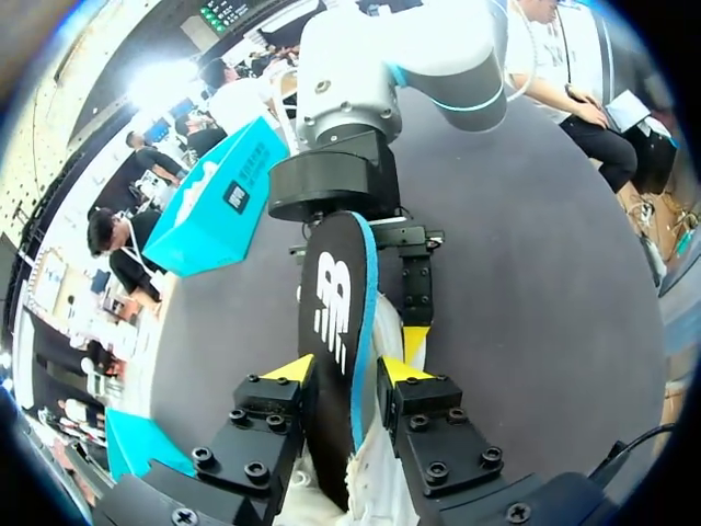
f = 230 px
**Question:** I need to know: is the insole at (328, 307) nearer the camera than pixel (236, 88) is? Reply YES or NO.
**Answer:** YES

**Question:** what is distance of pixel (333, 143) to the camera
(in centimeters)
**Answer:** 15.4 cm

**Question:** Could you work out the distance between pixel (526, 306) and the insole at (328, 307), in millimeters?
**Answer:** 193 mm

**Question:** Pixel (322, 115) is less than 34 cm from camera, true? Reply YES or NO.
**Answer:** YES

